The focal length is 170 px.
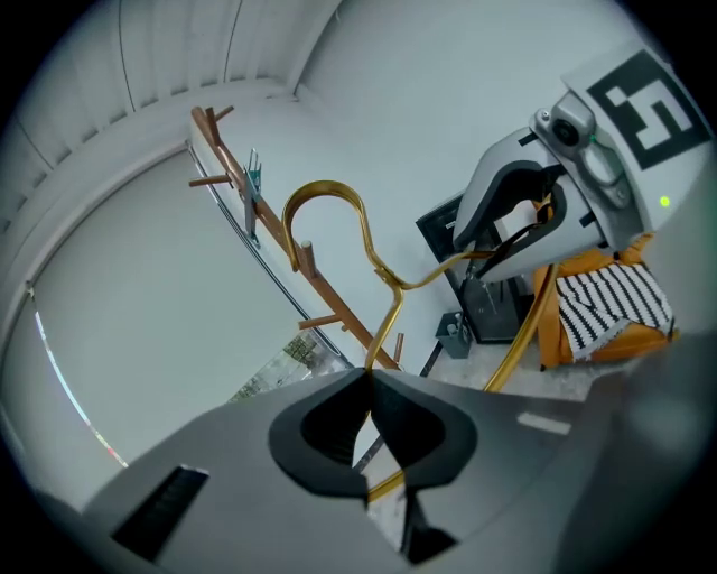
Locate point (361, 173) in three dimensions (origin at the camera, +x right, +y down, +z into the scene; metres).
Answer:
(0.008, -0.933, 1.240)

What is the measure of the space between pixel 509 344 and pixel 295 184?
1.794 m

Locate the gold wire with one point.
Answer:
(387, 321)

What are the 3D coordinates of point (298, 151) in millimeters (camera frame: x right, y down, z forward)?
(-439, -959, 977)

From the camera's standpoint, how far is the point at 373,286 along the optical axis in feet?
3.636

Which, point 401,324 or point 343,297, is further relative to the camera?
point 401,324

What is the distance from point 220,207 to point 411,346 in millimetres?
1618

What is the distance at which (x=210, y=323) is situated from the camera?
73.9cm

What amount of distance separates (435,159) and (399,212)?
1.609 ft

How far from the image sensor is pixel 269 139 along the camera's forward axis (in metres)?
0.872

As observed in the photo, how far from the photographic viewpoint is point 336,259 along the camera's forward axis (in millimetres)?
1001

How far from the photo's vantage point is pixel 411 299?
1.240 meters

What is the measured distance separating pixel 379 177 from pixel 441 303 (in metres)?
1.192

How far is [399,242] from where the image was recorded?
4.310ft

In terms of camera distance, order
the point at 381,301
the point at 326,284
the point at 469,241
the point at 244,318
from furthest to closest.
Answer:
the point at 381,301 → the point at 244,318 → the point at 326,284 → the point at 469,241

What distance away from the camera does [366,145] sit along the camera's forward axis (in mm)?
1095

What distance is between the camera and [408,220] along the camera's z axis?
4.293 feet

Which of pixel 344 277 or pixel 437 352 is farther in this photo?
pixel 437 352
